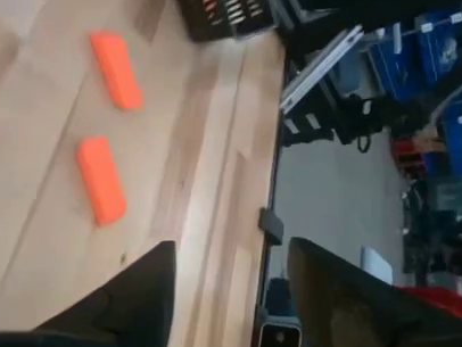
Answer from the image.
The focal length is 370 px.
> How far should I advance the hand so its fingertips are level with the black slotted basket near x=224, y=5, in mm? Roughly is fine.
Roughly 274 mm
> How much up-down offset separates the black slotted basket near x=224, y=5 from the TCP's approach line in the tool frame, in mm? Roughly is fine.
99 mm up
